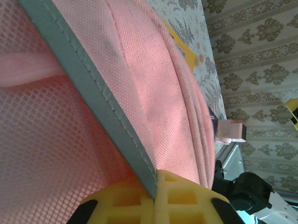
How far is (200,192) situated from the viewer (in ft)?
0.220

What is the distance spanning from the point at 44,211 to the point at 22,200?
12 mm

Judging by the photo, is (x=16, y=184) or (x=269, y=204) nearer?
(x=16, y=184)

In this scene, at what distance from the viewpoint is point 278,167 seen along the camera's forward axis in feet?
2.255

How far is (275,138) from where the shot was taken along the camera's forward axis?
655 millimetres

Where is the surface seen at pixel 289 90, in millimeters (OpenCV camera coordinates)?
(448, -71, 577)

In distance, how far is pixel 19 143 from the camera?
84mm

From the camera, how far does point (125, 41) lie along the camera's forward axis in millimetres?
109

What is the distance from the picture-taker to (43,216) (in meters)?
0.086

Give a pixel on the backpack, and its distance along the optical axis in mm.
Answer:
(153, 93), 124 mm

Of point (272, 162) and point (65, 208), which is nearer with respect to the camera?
point (65, 208)

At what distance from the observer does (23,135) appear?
8.5cm

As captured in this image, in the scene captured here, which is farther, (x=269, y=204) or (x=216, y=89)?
(x=216, y=89)

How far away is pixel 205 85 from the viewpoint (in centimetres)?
56.0

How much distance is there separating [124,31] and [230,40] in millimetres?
637

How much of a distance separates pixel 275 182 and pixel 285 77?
42.2 cm

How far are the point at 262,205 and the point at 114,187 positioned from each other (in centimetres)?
45.6

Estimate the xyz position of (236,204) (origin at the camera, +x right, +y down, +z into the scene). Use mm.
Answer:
(204, 219, 428)
